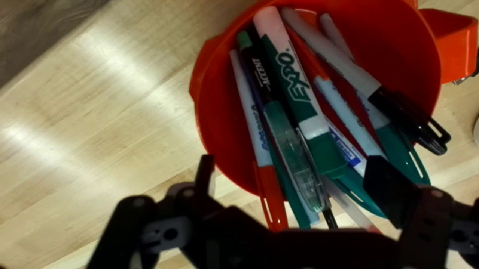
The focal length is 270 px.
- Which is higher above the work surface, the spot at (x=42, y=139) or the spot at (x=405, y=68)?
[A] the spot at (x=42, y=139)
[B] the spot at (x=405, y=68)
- [B]
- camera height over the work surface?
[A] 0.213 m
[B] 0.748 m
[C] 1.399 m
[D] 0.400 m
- [A]
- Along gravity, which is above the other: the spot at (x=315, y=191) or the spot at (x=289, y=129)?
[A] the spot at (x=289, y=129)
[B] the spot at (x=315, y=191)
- [B]
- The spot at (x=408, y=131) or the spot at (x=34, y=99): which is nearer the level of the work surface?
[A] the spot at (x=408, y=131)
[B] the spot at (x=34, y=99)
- [B]
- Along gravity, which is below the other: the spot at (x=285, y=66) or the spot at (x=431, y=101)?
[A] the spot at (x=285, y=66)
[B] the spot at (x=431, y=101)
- [A]
